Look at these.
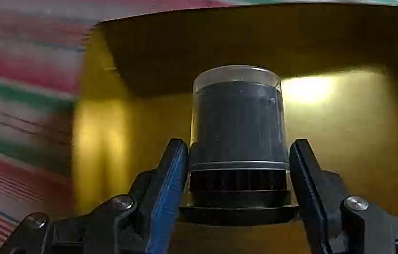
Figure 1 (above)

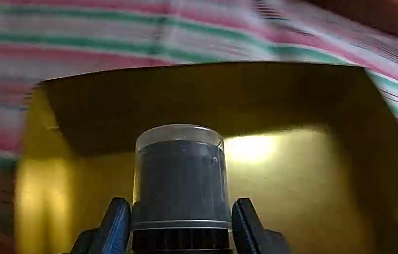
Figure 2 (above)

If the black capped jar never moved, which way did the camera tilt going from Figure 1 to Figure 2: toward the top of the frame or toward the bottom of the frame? toward the top of the frame
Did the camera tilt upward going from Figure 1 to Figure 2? yes
